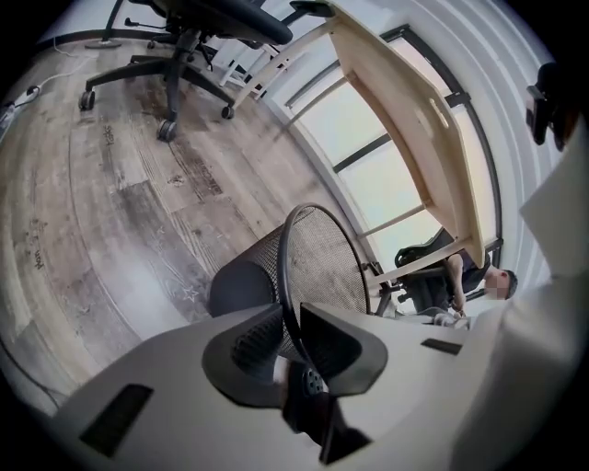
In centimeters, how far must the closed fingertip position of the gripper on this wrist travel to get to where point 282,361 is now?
40.4

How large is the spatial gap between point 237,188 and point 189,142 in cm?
25.1

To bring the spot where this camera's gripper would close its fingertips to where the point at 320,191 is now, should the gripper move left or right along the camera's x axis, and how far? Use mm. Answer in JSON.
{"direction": "right", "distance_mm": 215}

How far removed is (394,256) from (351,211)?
926 mm

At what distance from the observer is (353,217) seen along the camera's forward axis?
4.102 feet

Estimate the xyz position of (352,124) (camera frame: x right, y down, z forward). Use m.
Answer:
(0.627, -1.148, 1.133)

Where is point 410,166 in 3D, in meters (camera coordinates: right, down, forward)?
(0.874, -0.517, 0.771)

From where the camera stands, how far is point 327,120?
121.1cm

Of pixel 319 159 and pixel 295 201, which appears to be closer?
pixel 295 201

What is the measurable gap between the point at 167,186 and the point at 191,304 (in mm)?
306

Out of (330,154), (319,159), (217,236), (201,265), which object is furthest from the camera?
(330,154)

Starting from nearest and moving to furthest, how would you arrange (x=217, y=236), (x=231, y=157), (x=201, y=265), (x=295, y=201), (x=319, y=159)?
(x=201, y=265)
(x=217, y=236)
(x=231, y=157)
(x=295, y=201)
(x=319, y=159)

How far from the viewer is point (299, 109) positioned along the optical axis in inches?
49.59

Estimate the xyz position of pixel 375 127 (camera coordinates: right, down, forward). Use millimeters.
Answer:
(840, -1090, 1052)

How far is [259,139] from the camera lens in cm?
70.1

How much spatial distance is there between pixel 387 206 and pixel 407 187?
29.5 cm

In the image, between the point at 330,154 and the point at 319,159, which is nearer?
the point at 319,159

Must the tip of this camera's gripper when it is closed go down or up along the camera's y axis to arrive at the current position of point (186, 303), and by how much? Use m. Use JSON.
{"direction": "down", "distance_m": 0.090}

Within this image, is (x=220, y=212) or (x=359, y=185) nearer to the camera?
(x=220, y=212)

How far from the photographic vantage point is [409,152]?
2.394 ft

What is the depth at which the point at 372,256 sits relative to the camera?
1.321 meters

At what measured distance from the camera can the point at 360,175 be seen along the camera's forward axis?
1338mm

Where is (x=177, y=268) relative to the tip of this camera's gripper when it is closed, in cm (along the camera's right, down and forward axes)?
(-25.9, 1.7, 14.1)

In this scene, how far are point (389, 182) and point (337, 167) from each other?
0.585 m

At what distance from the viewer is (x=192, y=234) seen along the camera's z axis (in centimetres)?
30.4

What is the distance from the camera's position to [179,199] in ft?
0.985

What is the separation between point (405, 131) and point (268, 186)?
947mm
